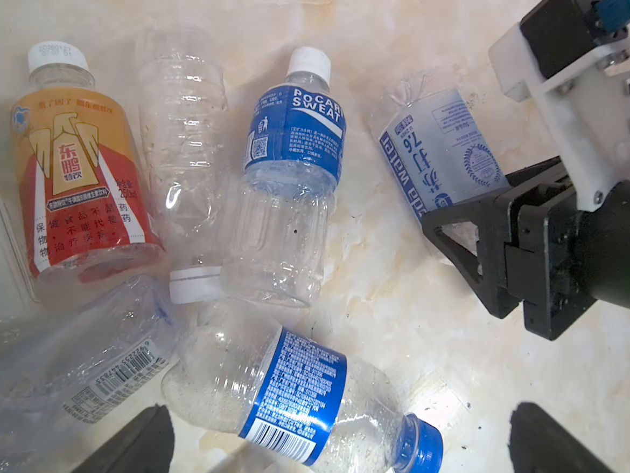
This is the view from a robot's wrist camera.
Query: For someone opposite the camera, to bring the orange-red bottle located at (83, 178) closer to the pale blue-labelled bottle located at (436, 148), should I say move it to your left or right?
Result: left
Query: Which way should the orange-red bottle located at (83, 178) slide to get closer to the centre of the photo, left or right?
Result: right
